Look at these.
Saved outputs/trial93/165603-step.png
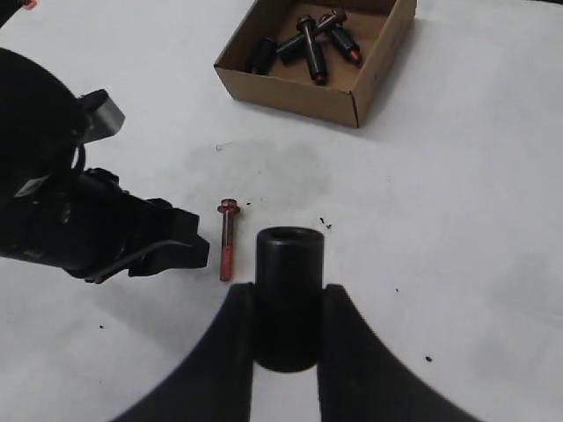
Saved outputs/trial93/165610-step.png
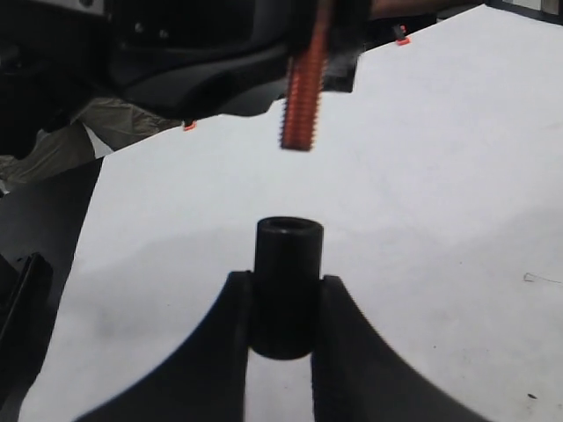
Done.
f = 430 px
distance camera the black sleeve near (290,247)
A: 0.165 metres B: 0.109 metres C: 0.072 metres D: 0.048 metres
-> B
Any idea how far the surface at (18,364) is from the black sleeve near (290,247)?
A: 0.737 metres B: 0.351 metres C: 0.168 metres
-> B
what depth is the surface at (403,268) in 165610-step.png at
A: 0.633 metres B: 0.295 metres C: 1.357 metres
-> B
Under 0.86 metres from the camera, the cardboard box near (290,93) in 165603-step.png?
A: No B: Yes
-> B
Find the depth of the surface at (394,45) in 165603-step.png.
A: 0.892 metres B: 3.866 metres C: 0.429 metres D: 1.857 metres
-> C
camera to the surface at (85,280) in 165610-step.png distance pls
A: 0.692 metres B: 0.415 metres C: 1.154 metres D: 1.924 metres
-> B
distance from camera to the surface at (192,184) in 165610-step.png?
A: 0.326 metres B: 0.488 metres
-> B
